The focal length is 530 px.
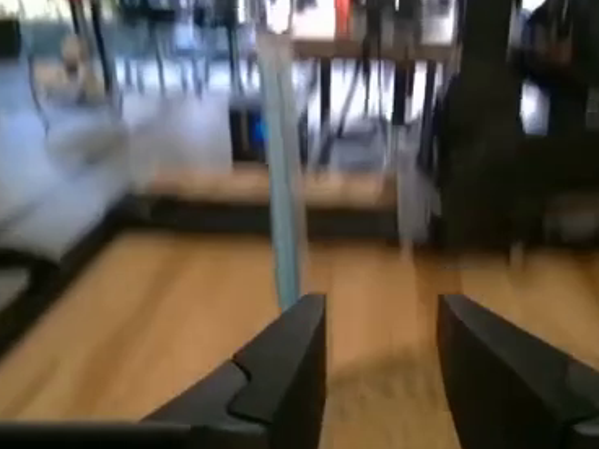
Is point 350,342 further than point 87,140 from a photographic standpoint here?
No

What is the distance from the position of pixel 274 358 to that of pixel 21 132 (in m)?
4.201

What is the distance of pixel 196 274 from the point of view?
509 mm

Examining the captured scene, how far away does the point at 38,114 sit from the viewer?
407.0 centimetres

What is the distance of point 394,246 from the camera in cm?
54.0

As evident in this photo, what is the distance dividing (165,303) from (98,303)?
0.059 meters

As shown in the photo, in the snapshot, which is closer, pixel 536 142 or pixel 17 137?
pixel 536 142

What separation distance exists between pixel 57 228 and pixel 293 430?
2711 millimetres

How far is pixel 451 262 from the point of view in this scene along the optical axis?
19.92 inches

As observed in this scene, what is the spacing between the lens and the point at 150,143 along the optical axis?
354.9cm

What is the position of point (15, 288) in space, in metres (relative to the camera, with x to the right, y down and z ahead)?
(-0.248, 0.056, 0.477)

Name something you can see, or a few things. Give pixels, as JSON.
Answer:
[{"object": "pale-blue utensil", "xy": [285, 209]}]

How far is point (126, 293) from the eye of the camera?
48.5 cm

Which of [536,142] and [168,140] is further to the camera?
[168,140]

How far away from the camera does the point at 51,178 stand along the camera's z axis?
308.3 cm

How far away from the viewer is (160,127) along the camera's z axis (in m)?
3.833

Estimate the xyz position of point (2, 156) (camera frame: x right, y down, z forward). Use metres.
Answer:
(-1.824, -0.416, 3.370)

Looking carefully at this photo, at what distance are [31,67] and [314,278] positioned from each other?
4.259m
